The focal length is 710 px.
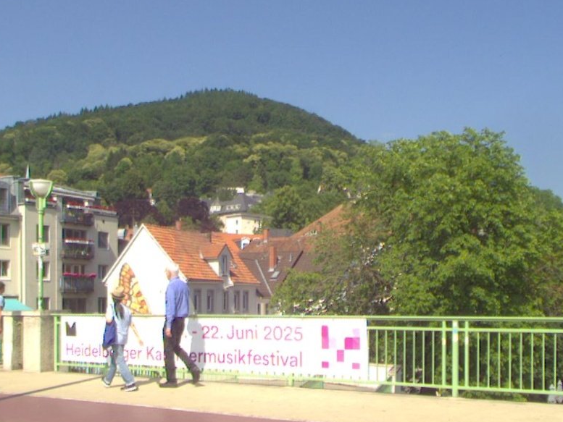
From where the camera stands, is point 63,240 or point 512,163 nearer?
point 512,163

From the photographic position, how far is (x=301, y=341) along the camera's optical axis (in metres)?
10.5

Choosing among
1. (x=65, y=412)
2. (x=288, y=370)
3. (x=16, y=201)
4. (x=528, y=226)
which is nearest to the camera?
(x=65, y=412)

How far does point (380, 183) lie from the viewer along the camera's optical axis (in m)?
35.2

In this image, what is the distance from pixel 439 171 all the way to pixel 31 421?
26202mm

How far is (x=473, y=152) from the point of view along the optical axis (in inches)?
1236

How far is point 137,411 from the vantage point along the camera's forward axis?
8348mm

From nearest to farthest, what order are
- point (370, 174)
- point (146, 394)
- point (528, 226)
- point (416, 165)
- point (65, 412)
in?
point (65, 412), point (146, 394), point (528, 226), point (416, 165), point (370, 174)

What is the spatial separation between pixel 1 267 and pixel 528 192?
127ft

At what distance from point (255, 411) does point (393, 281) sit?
26.1 metres

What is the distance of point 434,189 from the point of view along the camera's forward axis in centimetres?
2904

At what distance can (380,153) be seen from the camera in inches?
1391

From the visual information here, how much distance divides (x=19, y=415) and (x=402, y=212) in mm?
24528

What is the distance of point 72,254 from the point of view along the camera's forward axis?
57580mm

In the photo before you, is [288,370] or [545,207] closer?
[288,370]

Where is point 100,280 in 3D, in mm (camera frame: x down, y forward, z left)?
(5801, 61284, 15864)

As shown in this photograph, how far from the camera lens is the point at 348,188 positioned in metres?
35.7

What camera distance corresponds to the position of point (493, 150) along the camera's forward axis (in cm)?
3041

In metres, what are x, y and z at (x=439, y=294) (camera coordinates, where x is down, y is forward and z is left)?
(3.34, 29.28, -6.42)

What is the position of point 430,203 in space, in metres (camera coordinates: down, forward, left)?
(-0.22, 29.32, -5.95)

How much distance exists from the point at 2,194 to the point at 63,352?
45055 millimetres

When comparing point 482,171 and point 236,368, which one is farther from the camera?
point 482,171

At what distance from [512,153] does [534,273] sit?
20.0 ft
